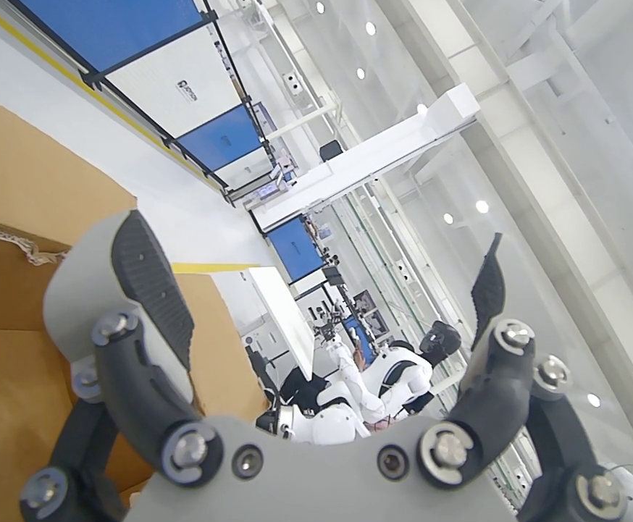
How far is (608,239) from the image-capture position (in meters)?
7.519

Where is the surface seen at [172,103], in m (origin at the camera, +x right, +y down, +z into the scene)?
(-1.481, -1.616, 3.373)

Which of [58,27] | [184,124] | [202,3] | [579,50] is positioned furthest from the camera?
[579,50]

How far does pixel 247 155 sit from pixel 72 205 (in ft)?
17.795

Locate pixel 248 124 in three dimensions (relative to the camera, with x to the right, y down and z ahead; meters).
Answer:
(-0.917, -1.837, 4.471)

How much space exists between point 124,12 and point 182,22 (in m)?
0.431

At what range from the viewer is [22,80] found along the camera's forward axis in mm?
1755

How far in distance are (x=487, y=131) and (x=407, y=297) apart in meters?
4.665

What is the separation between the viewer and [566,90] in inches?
268.44

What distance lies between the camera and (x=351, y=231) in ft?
31.917

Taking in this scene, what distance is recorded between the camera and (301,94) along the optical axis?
8.495 m

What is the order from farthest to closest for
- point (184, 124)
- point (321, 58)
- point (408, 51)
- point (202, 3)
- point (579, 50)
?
point (321, 58) → point (408, 51) → point (579, 50) → point (184, 124) → point (202, 3)

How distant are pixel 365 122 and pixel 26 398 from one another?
9685 millimetres

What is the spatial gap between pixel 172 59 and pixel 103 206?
10.165ft

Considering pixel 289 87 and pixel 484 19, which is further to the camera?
pixel 289 87

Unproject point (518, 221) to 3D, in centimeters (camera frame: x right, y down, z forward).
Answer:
(498.7, -95.0, 831.7)

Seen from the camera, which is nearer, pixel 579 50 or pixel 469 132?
pixel 579 50

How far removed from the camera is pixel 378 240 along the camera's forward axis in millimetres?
9644

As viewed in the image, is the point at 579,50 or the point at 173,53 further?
the point at 579,50

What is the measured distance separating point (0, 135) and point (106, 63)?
3021 millimetres

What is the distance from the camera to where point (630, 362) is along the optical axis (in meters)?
7.763

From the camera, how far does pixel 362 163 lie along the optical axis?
24.650 ft

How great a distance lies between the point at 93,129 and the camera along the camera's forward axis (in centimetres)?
237.1
